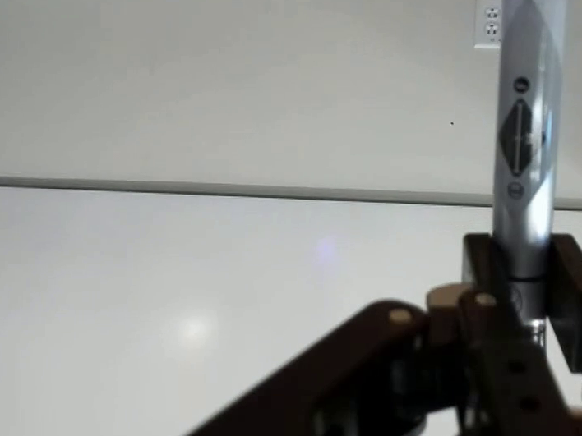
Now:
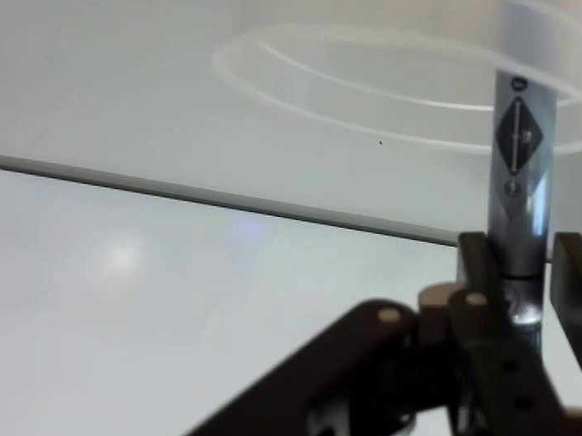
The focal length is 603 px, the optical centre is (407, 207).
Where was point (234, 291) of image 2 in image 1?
[331, 273]
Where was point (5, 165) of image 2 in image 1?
[118, 181]
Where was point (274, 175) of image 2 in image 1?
[357, 162]
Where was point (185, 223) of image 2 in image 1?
[281, 215]
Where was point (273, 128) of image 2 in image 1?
[352, 119]
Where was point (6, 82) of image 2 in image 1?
[115, 107]
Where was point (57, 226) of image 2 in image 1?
[167, 229]
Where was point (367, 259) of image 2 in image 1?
[451, 230]
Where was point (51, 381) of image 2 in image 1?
[173, 372]
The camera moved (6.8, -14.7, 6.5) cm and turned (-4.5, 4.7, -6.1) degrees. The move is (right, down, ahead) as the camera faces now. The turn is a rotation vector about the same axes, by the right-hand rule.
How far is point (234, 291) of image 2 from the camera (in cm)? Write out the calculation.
Match in image 1: (331, 273)
Lens distortion: small
Corrected for the turn = (331, 273) rotated by (4.5, -4.7, 6.1) degrees = (277, 215)
Disparity in y = 215 - 291 = -76 px
Pixels from centre = 215 - 207 = 8 px
Depth = (focal length · move down - pixels from centre · move ahead) / disparity = (603 · (-14.7) - 8 · 6.5) / (-76) = (-8864.1 - 52) / (-76) = -8916.1 / (-76) = 117.3 cm
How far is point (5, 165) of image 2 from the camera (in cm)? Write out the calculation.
Match in image 1: (118, 181)
Lens distortion: small
Corrected for the turn = (118, 181) rotated by (4.5, -4.7, 6.1) degrees = (59, 96)
Disparity in y = 96 - 165 = -69 px
Pixels from centre = 96 - 207 = -111 px
Depth = (focal length · move down - pixels from centre · move ahead) / disparity = (603 · (-14.7) - (-111) · 6.5) / (-69) = (-8864.1 - (-721.5)) / (-69) = -8142.6 / (-69) = 118.0 cm
